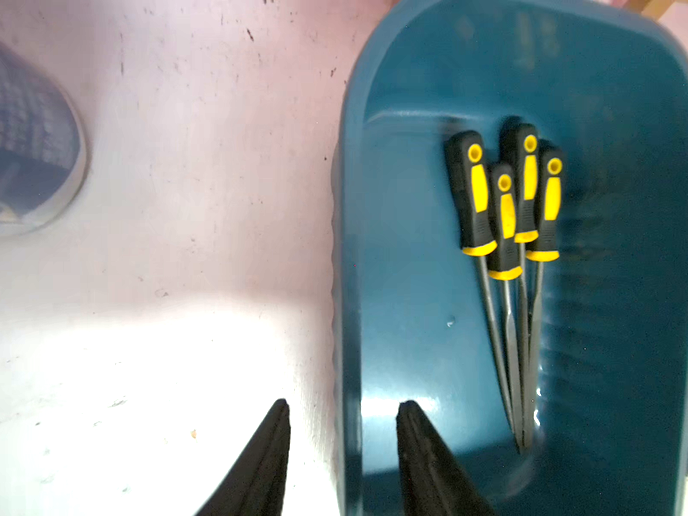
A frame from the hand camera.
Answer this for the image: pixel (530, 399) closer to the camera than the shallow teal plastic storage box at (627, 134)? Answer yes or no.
no
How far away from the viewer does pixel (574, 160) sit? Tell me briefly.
Somewhere near 7 in.
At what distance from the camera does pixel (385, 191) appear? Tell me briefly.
I'd estimate 6 in.
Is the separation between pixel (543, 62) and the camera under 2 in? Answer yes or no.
no
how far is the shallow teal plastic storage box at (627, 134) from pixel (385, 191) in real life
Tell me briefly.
My estimate is 5 in.
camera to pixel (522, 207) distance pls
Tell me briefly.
I'd estimate 6 in.
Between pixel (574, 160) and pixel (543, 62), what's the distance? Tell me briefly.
Around 3 in, point to point.
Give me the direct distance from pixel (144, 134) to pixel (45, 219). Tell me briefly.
Straight line: 2 in.
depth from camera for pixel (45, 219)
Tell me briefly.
Looks like 4 in.
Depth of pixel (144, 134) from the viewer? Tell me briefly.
It's 5 in away.
